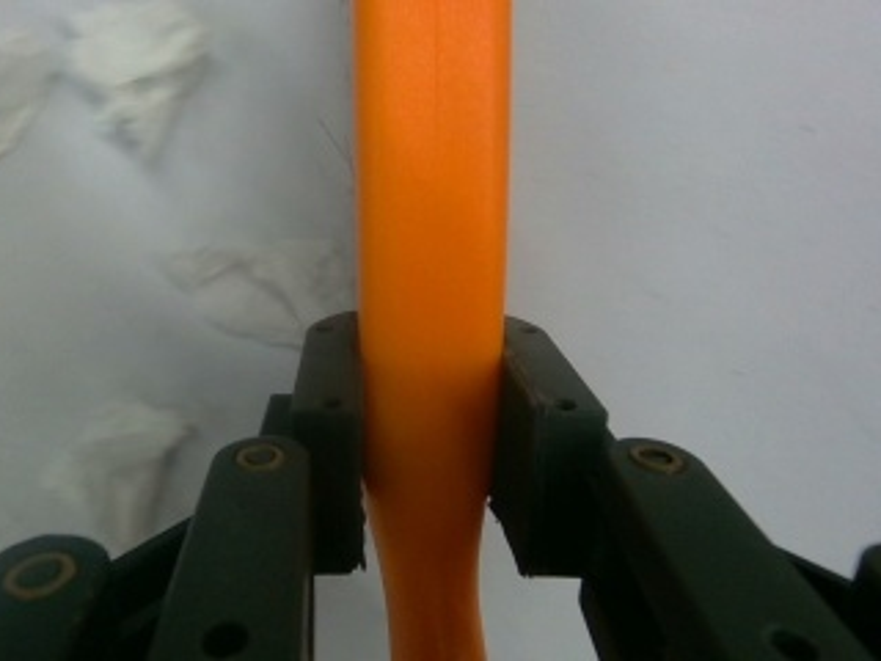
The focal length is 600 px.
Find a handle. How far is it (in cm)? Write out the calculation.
Position in the image: (433, 207)
Endpoints: (359, 330), (502, 330)
Span in pixels = 502 - 359 = 143 px
Actual span ≈ 2.1 cm
Distance = focal length × actual span / span in pixels = 600 × 2.1 / 143 = 8.8 cm
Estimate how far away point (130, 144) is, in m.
0.16
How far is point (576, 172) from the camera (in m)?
0.17
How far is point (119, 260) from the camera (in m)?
0.16
